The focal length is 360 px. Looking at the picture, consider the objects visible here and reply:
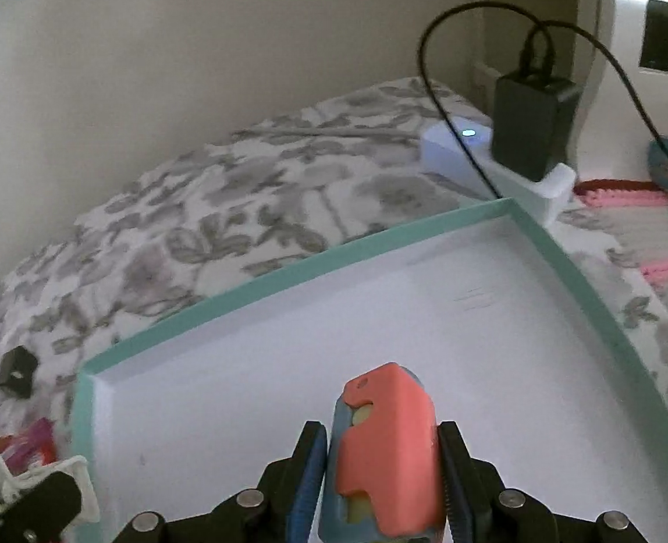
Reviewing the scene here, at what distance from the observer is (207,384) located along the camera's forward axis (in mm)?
189

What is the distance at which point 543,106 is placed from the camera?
163 mm

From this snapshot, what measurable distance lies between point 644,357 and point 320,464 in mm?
184

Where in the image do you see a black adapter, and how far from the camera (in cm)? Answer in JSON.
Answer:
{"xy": [530, 119], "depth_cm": 17.6}

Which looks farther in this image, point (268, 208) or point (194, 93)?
point (194, 93)

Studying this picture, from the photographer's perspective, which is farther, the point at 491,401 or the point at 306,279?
the point at 306,279

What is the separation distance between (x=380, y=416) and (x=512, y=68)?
18.35 inches

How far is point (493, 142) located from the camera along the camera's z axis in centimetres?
21.2

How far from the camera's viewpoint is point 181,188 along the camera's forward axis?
348 mm

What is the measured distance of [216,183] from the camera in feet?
1.091

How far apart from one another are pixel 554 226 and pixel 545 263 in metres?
0.056

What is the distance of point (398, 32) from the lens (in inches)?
15.60

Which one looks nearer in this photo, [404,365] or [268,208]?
[404,365]

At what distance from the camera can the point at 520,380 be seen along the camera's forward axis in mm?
151

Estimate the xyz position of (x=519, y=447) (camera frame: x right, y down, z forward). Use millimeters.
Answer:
(83, 77, 131)

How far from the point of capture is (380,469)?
87 mm

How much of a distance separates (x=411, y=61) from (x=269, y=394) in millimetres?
457

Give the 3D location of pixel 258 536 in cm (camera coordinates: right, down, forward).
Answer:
(-1.9, 5.6, 6.1)
